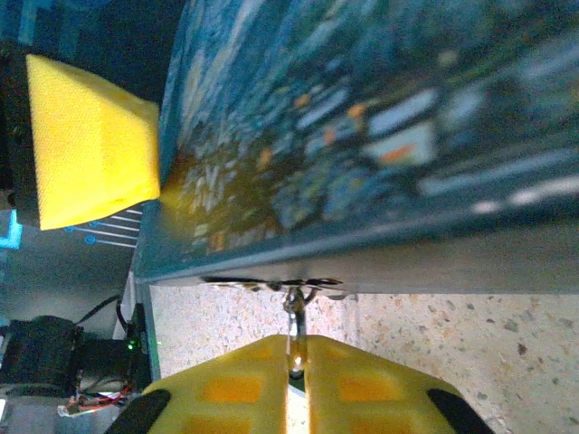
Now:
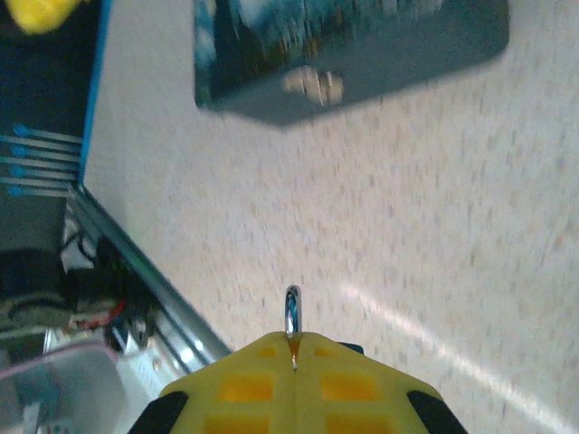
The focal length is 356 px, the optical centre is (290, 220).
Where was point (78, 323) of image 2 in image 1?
[80, 401]
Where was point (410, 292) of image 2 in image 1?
out of view
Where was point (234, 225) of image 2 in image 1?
[211, 355]
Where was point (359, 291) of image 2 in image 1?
out of view
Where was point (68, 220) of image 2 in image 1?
[132, 270]
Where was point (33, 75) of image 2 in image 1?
hidden
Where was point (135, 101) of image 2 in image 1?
hidden
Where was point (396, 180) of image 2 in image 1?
hidden
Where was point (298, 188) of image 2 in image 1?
hidden
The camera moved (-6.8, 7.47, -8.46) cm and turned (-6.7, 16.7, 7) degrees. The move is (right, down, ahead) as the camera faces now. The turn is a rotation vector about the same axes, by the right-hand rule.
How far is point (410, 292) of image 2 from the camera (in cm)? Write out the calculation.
Match in image 1: out of view, so can't triangulate
Depth: about 20.8 cm
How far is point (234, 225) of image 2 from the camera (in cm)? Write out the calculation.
Match in image 1: (211, 355)
Lens distortion: small
Without the rotation = (211, 355) rotated by (6.7, -16.7, -7) degrees = (114, 336)
Disparity in x = 114 - 234 = -120 px
Pixels from centre = 114 - 290 = -176 px
Depth = (focal length * move right - pixels from centre * move ahead) / disparity = (356 * (-6.8) - (-176) * (-8.46)) / (-120) = (-2420.8 - 1488.96) / (-120) = -3909.76 / (-120) = 32.6 cm
